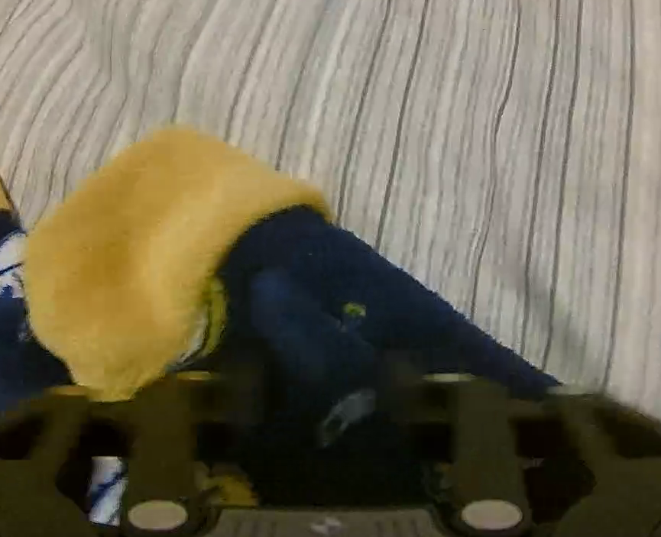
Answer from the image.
### How far is the spot at pixel <539, 301> to the spot at pixel <519, 512> in m? Number only.
0.11

### How far is the spot at pixel <460, 509> to the spot at pixel <469, 257> in m? Number only.
0.12

### How far is the spot at pixel <605, 379> to the spot at pixel <513, 486> in m? Number only.
0.11

### So how far away from us is the spot at pixel <460, 509> in this picture in m? Number only.
0.07

### What depth does the camera see the spot at pixel <519, 512> at in m? Number only.
0.07

### Estimate depth: the spot at pixel <469, 257>. Answer in m. Number only.
0.18

### Estimate the distance from the camera to the spot at pixel <556, 314>. Answer in m. Number only.
0.17

### distance camera the spot at pixel <513, 486>
Answer in m. Number only.
0.07

